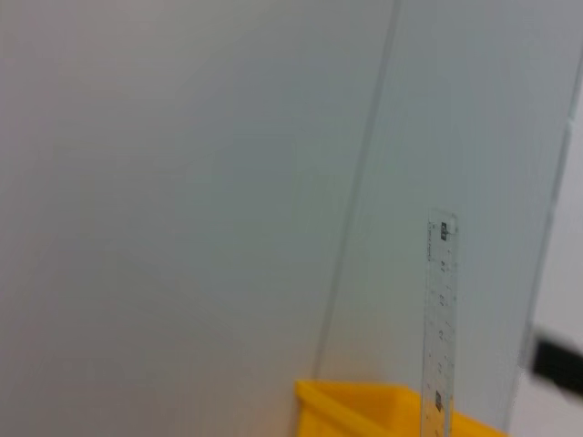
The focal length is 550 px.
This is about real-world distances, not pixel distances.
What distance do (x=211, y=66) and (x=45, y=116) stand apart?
11.7 centimetres

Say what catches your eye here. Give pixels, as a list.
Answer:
- yellow trash can (364, 411)
- ruler (439, 329)

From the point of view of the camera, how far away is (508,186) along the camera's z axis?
0.674m

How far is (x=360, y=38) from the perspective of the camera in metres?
0.471

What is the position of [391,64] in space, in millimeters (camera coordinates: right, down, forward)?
(95, -142, 502)

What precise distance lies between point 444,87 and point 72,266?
399mm

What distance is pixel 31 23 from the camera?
308mm

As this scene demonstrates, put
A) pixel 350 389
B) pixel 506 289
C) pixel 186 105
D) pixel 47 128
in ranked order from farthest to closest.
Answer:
pixel 506 289 > pixel 350 389 > pixel 186 105 > pixel 47 128

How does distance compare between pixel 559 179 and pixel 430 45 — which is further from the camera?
pixel 559 179

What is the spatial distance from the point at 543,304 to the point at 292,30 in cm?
53.8

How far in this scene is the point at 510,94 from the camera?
2.128 ft

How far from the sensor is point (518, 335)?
74.8 centimetres

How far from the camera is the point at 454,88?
1.877 ft

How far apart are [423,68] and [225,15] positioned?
229 millimetres

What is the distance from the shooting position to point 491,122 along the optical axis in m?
0.629

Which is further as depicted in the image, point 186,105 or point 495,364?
point 495,364

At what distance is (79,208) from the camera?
33.6cm

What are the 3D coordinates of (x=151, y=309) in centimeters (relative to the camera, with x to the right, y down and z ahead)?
(-9.0, 5.9, 37.5)
